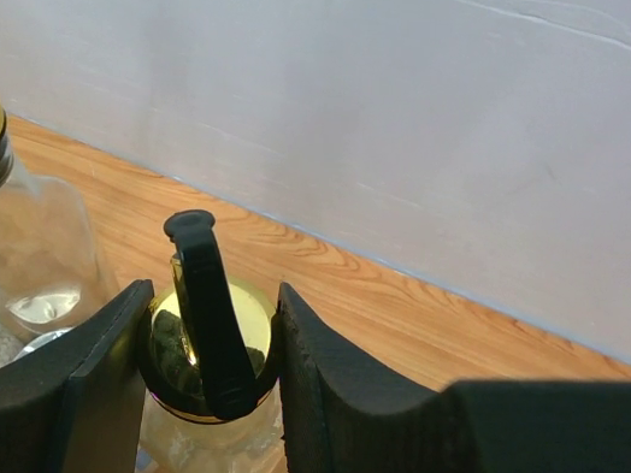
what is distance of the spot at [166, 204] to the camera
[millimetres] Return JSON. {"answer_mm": 434}
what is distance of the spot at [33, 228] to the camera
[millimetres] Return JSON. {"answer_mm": 182}
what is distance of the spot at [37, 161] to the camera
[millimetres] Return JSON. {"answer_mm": 435}
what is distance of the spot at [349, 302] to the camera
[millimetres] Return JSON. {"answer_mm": 414}
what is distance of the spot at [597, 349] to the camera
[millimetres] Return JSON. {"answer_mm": 426}
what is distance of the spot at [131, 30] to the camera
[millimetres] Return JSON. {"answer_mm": 319}
